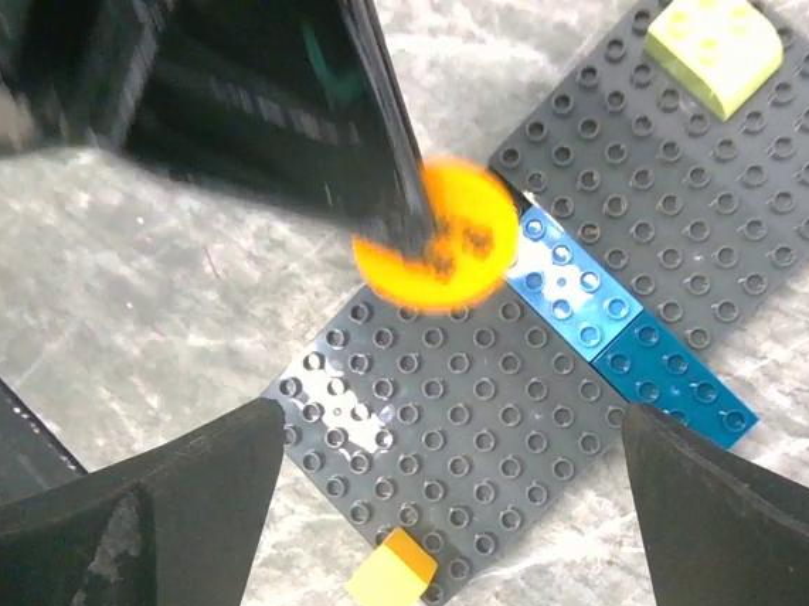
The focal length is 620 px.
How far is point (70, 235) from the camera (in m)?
0.322
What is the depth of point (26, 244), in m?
0.326
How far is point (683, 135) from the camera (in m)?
0.261
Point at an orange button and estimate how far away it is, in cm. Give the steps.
Pixel: (442, 283)
Opposite edges: (389, 302), (500, 183)
Apparent span = √((500 - 389)² + (302 - 183)²) = 163 px
True span ≈ 4.7 cm
Depth = focal length × true span / apparent span = 620 × 4.7 / 163 = 17.9 cm
